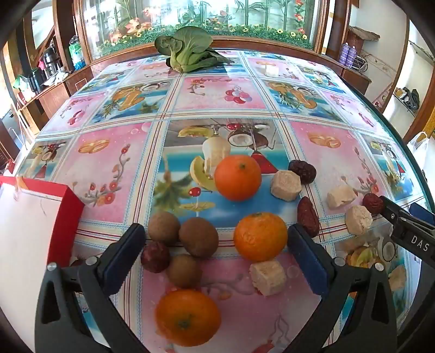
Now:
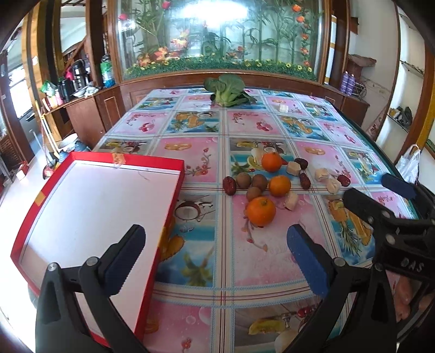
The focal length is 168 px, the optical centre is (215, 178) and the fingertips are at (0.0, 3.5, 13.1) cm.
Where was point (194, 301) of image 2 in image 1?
out of view
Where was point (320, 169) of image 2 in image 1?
[340, 187]
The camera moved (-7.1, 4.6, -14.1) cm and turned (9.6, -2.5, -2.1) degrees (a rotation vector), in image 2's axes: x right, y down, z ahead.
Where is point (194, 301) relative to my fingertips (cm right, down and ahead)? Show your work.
Match in image 1: out of view, so can't triangulate
Depth: about 13.2 cm
Right of the camera: about -2.1 cm
Down from the camera: about 12.1 cm
From the fingertips = (right, down, depth) - fingertips = (-2.1, 12.1, 13.2) - (0.0, 3.5, 13.1) = (-2.1, 8.6, 0.1) cm
Would closing now pinch that exact spot? no
